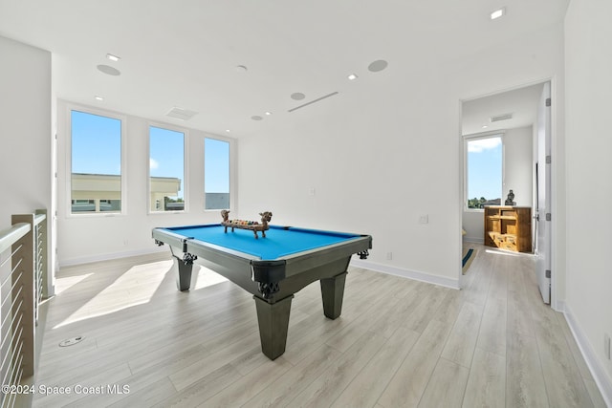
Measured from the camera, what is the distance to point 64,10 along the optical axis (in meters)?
2.18

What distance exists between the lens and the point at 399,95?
348 centimetres

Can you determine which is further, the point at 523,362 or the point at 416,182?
the point at 416,182

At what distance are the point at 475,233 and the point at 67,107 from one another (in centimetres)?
907

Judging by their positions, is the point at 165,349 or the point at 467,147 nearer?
the point at 165,349

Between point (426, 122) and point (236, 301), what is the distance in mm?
3294

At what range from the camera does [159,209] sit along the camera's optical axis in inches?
208

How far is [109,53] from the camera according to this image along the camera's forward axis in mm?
2797

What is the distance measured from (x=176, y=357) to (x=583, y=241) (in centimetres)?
314

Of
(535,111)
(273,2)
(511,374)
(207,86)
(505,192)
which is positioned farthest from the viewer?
(505,192)

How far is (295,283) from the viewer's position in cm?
172

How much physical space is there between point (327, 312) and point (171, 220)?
4.55m

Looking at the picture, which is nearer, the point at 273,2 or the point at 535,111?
the point at 273,2

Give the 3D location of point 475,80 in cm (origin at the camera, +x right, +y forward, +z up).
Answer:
(204, 287, 149)

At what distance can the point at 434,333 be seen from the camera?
1991mm

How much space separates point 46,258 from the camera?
272 cm

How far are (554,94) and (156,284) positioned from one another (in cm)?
501

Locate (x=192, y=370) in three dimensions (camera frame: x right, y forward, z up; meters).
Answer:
(-0.75, 1.57, -1.10)

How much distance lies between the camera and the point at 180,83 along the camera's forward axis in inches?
138

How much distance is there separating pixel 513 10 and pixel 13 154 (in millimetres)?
5226

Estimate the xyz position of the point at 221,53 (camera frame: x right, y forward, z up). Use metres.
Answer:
(-1.00, 2.82, 1.78)

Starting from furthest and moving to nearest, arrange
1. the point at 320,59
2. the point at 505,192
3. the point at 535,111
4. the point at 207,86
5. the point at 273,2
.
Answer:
the point at 505,192 > the point at 535,111 > the point at 207,86 > the point at 320,59 > the point at 273,2

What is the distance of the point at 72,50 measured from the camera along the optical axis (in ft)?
8.93
